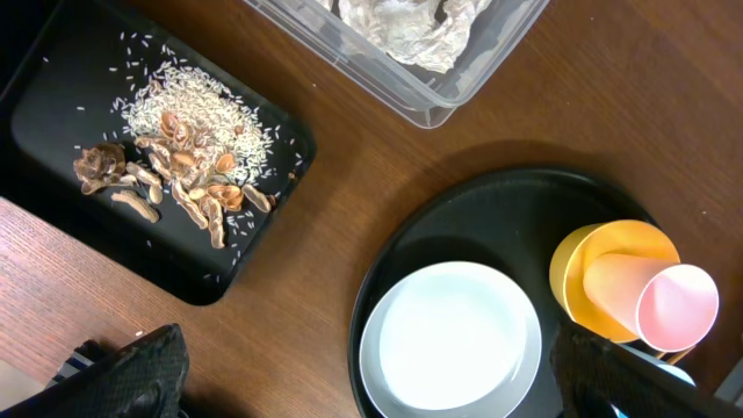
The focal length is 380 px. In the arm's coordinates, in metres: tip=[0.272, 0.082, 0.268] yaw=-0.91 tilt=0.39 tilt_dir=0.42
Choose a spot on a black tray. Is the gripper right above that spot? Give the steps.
Black tray: pixel (63, 80)
Going straight down, the gripper lands at: (343, 222)
Offset right in the image ≈ -0.250 m
Offset up in the image ≈ 0.127 m
Image right, in the arm's axes = (cos(yaw), sin(yaw)) = (cos(-0.91), sin(-0.91)) = (0.614, -0.790)
Image up, in the arm's axes = (-sin(yaw), cos(yaw)) = (0.790, 0.614)
Move = offset right * image right + offset up * image up = -0.250 * (0.614, -0.790) + 0.127 * (0.790, 0.614) = (-0.053, 0.275) m
New position = tip + move = (0.272, 0.082) + (-0.053, 0.275) = (0.219, 0.357) m
Distance to move = sqrt((-0.053)^2 + 0.275^2) = 0.280 m
Lined up (within 0.02 m)? 0.280 >= 0.02, so no
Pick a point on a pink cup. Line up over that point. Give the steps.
Pink cup: pixel (656, 294)
Going straight down, the gripper lands at: (343, 222)
Offset right in the image ≈ 0.263 m
Offset up in the image ≈ -0.051 m
Image right, in the arm's axes = (cos(yaw), sin(yaw)) = (cos(-0.91), sin(-0.91)) = (0.614, -0.790)
Image up, in the arm's axes = (-sin(yaw), cos(yaw)) = (0.790, 0.614)
Move = offset right * image right + offset up * image up = 0.263 * (0.614, -0.790) + (-0.051) * (0.790, 0.614) = (0.121, -0.239) m
New position = tip + move = (0.272, 0.082) + (0.121, -0.239) = (0.393, -0.157) m
Distance to move = sqrt(0.121^2 + (-0.239)^2) = 0.268 m
Lined up to begin with (within 0.02 m)? 0.268 >= 0.02, so no
